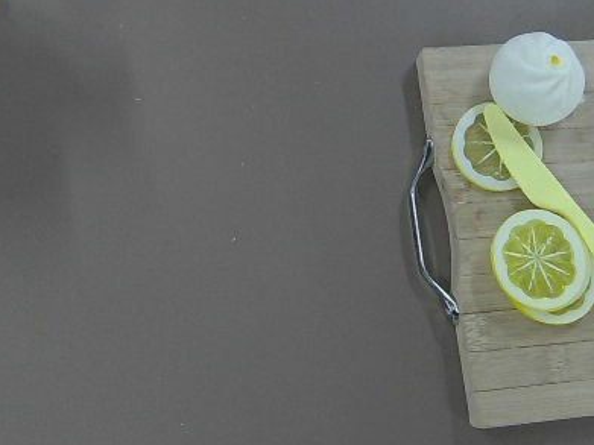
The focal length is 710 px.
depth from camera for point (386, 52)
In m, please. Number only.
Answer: 0.46
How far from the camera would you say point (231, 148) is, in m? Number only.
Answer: 0.44
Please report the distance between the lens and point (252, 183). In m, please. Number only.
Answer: 0.44
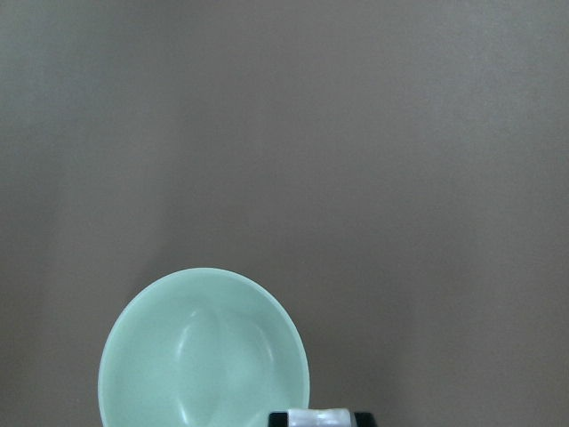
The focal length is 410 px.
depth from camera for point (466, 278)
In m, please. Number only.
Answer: 0.28
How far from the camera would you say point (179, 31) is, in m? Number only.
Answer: 0.38
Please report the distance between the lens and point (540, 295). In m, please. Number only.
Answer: 0.27
